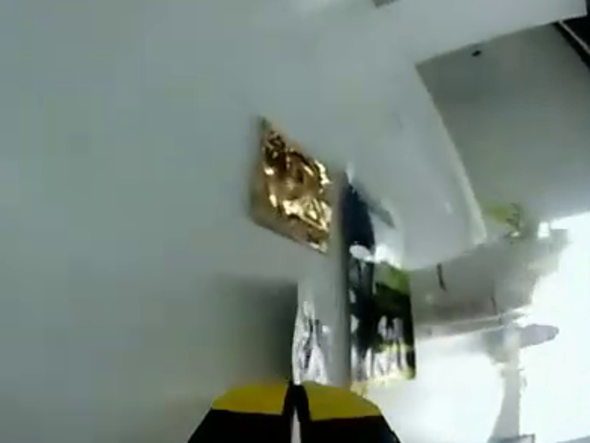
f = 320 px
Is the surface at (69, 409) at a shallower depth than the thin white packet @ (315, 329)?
yes

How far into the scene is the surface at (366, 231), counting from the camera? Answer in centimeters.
23.1 centimeters

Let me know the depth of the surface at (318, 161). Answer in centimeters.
21.3 centimeters

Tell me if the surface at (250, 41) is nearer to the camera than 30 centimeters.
yes

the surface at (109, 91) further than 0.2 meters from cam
no

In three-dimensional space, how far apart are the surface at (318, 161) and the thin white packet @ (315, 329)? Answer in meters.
0.110 meters

